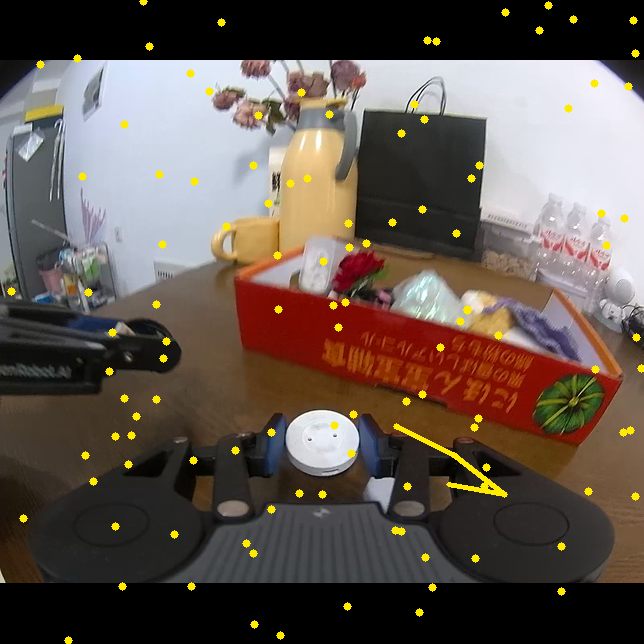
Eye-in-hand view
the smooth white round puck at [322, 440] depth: 0.122 meters
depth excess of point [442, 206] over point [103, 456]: 0.324 meters
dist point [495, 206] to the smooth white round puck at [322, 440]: 0.644 meters
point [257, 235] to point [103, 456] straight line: 0.454 meters
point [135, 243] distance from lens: 1.183 meters
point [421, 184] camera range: 0.483 meters
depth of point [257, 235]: 0.510 meters
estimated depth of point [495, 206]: 0.515 meters
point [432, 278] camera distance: 0.200 meters
